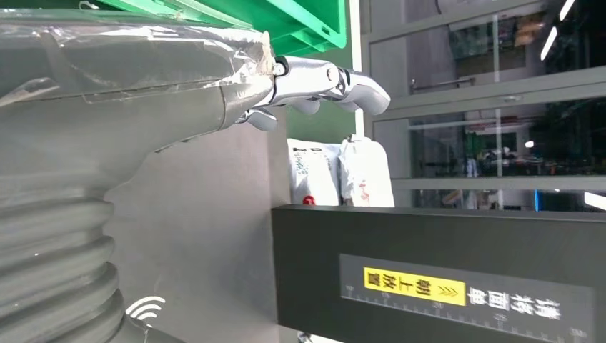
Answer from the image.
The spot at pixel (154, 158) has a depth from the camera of 24.4 centimeters.
